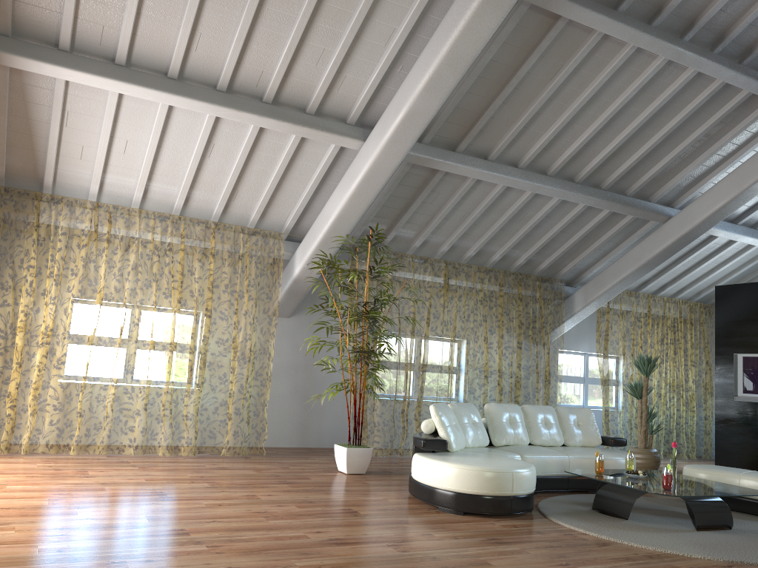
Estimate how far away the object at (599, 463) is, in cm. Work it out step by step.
Endpoints: (599, 450), (598, 474)
True size ≈ 20.0 cm
Size in the image = √((599 − 598)² + (474 − 450)²) = 24 px
Focal length ≈ 660 px
Depth = focal length × true size ÷ size in the image = 660 × 20.0 ÷ 24 = 550.0 cm
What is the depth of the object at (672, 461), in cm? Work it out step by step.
Endpoints: (673, 441), (673, 482)
True size ≈ 33.9 cm
Size in the image = 482 − 441 = 41 px
Depth = focal length × true size ÷ size in the image = 660 × 33.9 ÷ 41 = 545.7 cm
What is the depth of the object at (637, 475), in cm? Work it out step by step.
Endpoints: (625, 475), (647, 474)
True size ≈ 17.7 cm
Size in the image = √((647 − 625)² + (475 − 474)²) = 22 px
Depth = focal length × true size ÷ size in the image = 660 × 17.7 ÷ 22 = 531.0 cm
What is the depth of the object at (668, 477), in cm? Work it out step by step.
Endpoints: (668, 464), (666, 490)
True size ≈ 19.8 cm
Size in the image = √((668 − 666)² + (490 − 464)²) = 26 px
Depth = focal length × true size ÷ size in the image = 660 × 19.8 ÷ 26 = 502.6 cm
